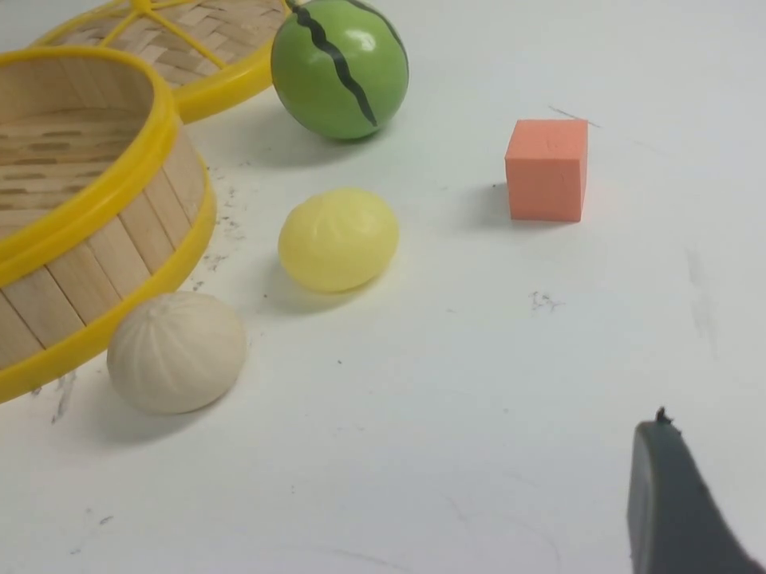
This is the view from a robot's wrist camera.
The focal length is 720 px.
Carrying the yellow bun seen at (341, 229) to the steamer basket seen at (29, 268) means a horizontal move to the left in the frame.
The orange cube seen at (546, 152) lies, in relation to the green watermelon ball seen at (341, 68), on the right side of it in the image.
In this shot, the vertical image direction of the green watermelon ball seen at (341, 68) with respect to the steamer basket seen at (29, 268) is up.
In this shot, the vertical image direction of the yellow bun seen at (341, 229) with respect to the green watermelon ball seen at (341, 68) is down.
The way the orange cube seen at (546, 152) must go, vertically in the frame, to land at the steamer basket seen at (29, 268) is down.
